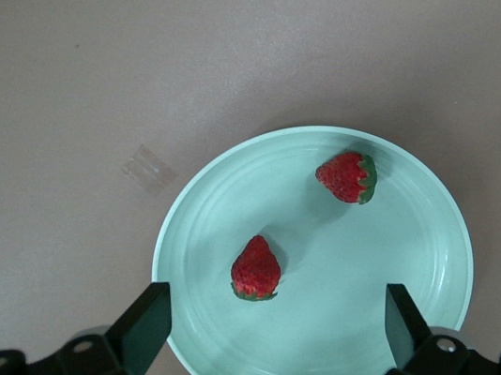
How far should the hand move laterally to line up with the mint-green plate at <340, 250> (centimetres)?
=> 3.5 cm to the right.
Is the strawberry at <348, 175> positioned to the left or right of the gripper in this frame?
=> Right.
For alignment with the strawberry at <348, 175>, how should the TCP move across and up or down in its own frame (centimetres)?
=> 3.7 cm to the right / 4.6 cm up.
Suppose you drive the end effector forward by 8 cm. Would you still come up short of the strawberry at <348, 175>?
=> Nope.
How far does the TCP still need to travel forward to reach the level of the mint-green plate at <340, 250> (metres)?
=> Approx. 0.075 m.
